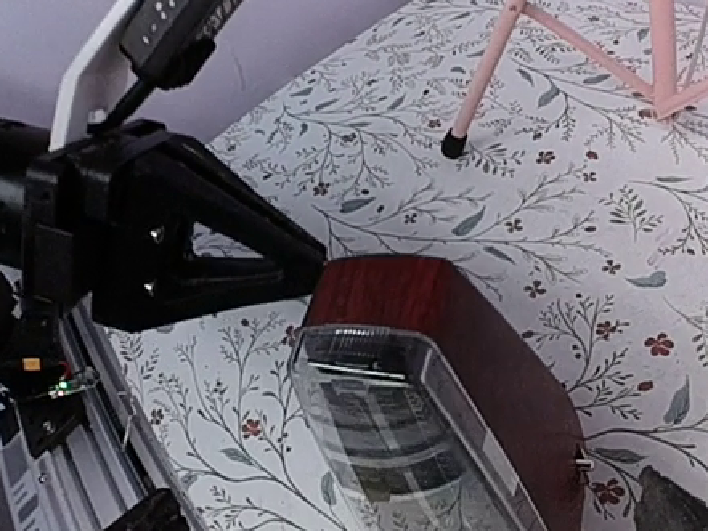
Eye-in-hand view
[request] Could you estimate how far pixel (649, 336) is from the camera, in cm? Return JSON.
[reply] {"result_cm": 29.6}
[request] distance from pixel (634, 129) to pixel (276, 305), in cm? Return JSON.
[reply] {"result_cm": 33.3}
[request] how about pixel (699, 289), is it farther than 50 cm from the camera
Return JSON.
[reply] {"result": false}
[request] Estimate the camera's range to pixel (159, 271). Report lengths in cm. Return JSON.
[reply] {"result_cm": 19.0}
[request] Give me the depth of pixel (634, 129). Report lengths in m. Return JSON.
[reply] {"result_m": 0.410}
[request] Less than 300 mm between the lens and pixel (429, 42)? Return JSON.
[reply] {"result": false}
